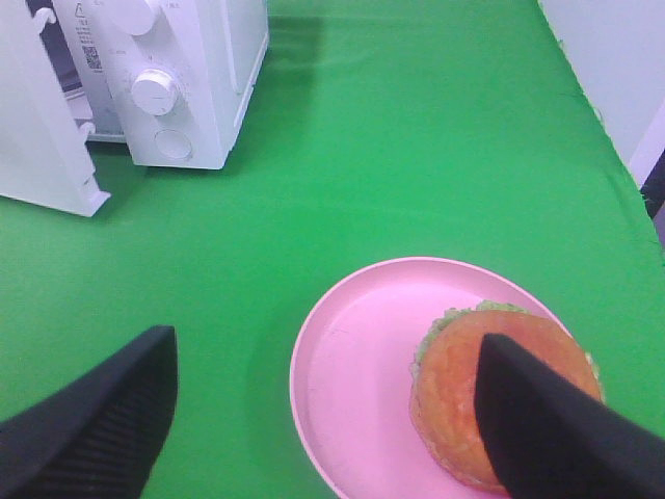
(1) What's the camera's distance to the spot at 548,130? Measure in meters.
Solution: about 0.588 m
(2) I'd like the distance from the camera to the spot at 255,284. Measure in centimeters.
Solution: about 43.3 cm
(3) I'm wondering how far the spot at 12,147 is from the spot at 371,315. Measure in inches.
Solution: about 12.7 in
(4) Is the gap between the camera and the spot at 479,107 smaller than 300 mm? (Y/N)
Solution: N
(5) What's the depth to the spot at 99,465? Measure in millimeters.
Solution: about 77 mm
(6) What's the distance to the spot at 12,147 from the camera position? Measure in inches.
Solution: about 17.0 in
